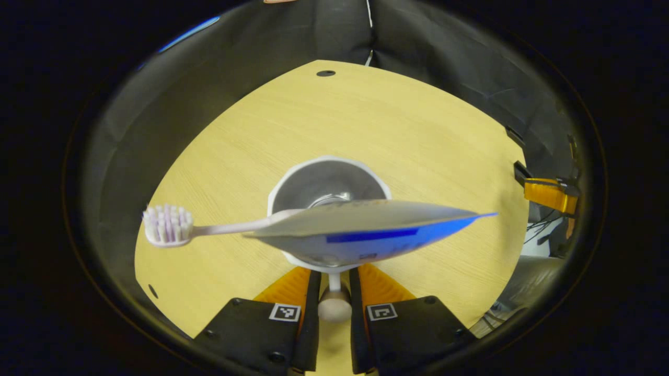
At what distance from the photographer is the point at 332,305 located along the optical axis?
0.250 feet

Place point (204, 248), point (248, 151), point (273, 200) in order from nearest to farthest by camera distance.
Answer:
point (273, 200) → point (204, 248) → point (248, 151)

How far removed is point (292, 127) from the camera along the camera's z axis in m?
0.324

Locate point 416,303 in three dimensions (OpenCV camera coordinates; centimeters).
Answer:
(4.3, 6.8, 6.1)

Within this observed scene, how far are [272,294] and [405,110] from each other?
43.7cm

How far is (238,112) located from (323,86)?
0.850 feet

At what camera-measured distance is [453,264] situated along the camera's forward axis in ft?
0.644

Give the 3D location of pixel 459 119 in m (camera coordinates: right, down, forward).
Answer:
(0.338, -0.219, 0.318)

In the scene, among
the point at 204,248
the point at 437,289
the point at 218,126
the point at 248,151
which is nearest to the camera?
the point at 437,289

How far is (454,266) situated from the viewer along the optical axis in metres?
0.194

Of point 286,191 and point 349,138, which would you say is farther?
point 349,138

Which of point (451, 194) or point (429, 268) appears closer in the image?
point (429, 268)

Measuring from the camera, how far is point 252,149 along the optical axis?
1.017 feet

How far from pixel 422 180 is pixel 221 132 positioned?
48.6 centimetres

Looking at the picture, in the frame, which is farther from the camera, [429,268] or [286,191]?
[429,268]

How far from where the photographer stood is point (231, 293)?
0.627 feet

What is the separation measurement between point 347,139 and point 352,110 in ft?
0.333

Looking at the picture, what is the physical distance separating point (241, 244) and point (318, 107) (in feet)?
1.180

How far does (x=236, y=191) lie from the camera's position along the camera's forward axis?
27.3cm

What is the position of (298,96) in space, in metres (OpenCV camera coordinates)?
(-0.097, -0.285, 0.373)

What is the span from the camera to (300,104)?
357mm

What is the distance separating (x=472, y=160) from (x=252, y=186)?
45.5cm

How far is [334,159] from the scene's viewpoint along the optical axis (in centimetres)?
12.6
